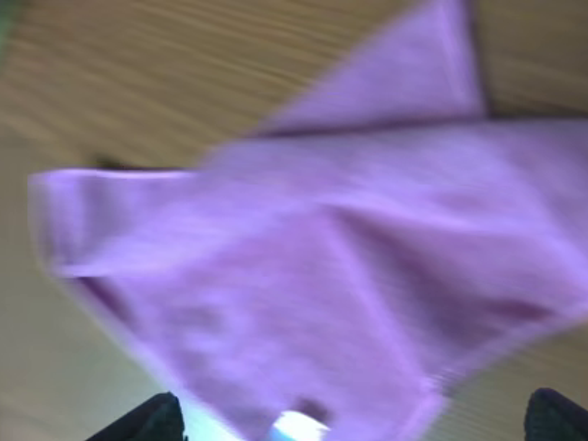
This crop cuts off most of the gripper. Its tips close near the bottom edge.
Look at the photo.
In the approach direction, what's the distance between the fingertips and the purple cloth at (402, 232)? 164 mm
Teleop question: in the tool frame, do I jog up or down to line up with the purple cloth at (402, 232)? down
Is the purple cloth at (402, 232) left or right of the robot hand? right
